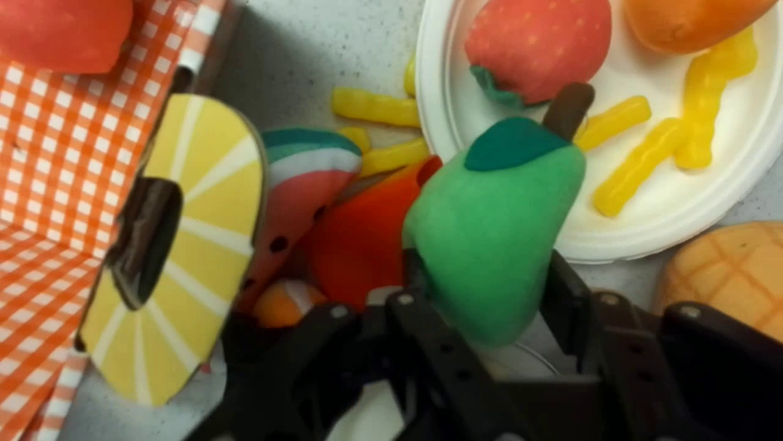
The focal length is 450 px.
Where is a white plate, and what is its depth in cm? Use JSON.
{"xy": [438, 116], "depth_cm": 18.9}
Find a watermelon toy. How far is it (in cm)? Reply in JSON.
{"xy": [300, 196], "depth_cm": 15.7}
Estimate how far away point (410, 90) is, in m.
0.200
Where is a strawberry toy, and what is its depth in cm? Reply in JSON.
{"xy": [541, 42], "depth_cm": 15.3}
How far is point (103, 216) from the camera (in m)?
0.202
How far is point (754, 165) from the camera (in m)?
0.206
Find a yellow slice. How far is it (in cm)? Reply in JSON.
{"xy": [227, 203], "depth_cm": 9.8}
